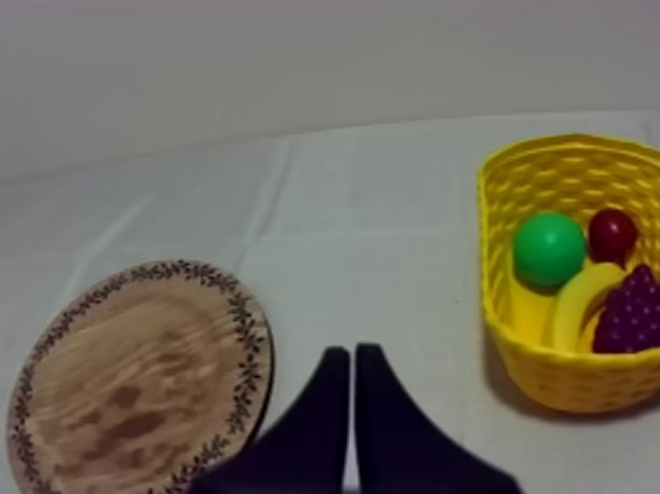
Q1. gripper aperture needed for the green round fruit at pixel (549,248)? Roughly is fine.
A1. 7 cm.

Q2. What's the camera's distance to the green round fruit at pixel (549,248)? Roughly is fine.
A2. 40 cm.

